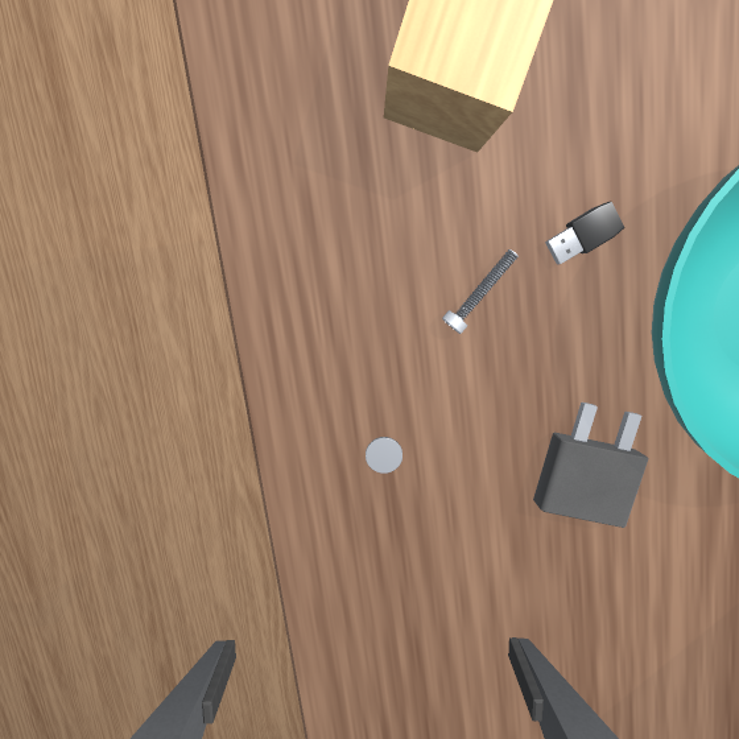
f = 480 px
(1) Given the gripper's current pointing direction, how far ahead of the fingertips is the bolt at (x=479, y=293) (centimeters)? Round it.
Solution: 11
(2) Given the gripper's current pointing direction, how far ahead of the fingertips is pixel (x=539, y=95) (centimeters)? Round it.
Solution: 12
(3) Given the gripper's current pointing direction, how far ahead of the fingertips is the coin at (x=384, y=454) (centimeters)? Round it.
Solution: 12
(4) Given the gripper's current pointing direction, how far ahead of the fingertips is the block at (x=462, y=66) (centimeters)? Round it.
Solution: 6
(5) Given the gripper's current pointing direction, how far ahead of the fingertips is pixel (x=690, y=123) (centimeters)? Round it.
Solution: 12
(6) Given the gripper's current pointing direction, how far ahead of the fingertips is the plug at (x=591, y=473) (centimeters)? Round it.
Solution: 10
